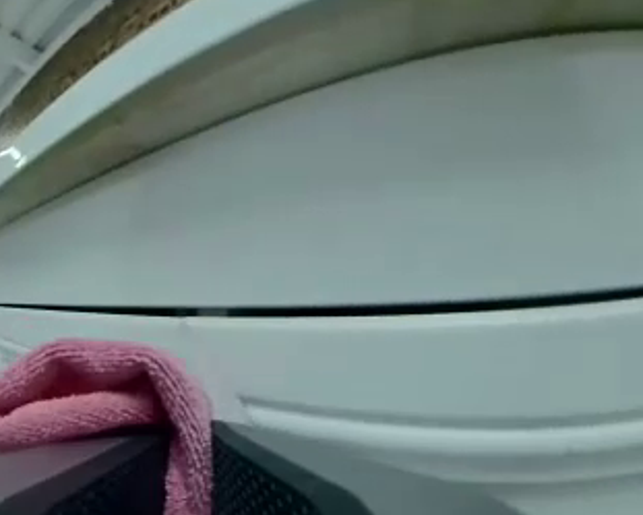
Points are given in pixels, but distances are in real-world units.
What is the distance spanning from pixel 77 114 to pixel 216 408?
167 millimetres

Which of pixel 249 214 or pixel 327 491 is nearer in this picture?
pixel 327 491

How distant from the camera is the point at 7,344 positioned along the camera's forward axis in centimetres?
17.1

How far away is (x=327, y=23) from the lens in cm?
10.2

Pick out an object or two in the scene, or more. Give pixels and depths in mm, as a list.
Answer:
- pink cloth (125, 418): 77 mm

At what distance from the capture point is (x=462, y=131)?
0.109m

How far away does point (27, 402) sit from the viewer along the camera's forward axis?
0.065 meters

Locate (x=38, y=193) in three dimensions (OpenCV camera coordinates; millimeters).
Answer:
(-213, -56, 172)

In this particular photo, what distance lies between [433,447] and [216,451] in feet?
0.217

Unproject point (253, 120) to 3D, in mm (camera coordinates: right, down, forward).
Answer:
(-27, -62, 134)

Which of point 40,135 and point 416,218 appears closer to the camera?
point 416,218

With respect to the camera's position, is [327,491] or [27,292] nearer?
[327,491]

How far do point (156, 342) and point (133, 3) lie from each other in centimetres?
182.3

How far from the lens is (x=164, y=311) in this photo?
0.131 metres

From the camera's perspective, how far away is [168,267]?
5.22 inches

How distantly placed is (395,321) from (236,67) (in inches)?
4.36

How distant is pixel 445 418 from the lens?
0.293 feet

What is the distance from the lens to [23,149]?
14.7 cm
